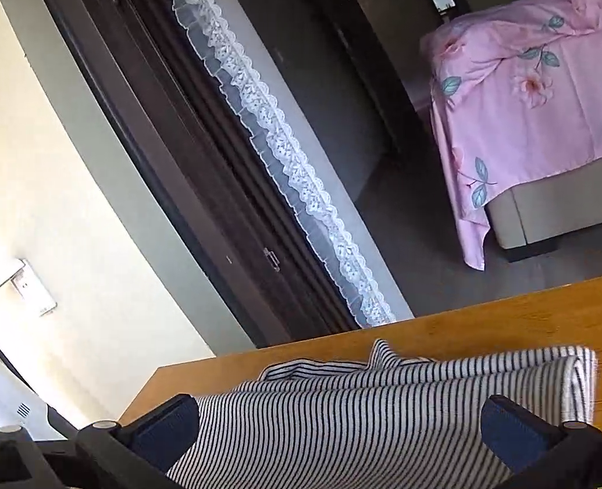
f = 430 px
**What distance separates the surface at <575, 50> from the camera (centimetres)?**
80.3

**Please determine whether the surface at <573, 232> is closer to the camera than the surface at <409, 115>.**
yep

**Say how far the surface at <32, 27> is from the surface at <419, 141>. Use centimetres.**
282.6

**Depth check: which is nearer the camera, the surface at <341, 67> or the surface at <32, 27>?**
surface at <32, 27>

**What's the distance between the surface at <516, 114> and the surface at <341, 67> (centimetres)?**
215.6

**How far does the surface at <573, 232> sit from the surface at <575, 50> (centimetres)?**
55.2

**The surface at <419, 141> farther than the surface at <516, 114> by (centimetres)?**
207.5

